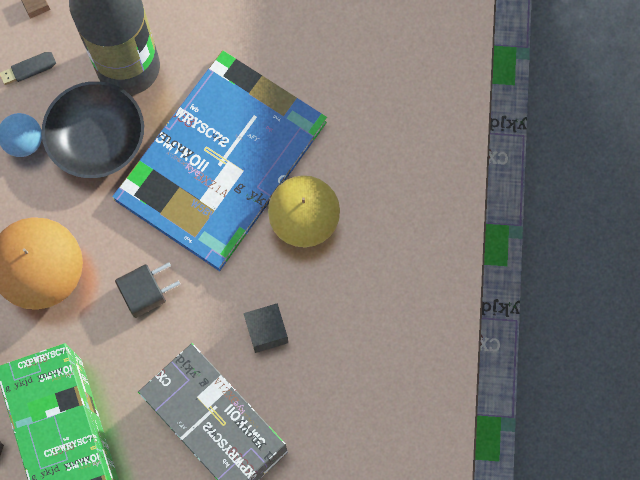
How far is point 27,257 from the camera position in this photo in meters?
1.129

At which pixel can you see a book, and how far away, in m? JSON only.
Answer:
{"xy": [220, 160], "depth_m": 1.213}

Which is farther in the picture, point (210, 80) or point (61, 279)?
point (210, 80)

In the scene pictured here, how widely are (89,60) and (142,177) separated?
5.23 inches

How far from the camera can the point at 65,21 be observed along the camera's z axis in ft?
4.149

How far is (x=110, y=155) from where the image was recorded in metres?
1.226

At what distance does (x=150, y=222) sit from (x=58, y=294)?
0.115m

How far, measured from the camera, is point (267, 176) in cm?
120.9

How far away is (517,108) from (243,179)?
771 mm

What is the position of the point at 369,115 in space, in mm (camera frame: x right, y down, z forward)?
(46, -115, 1240)

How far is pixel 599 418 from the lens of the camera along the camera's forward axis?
1.208m

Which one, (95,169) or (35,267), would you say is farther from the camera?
(95,169)

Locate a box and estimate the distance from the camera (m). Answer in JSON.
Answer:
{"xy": [213, 418], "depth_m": 1.096}

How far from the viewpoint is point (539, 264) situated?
1.655 m

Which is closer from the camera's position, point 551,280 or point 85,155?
point 85,155

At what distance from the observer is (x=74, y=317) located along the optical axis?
3.907ft

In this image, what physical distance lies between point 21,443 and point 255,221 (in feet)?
0.946

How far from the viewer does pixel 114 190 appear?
1221 mm

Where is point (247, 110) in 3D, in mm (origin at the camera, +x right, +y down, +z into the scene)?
(-66, -119, 1226)
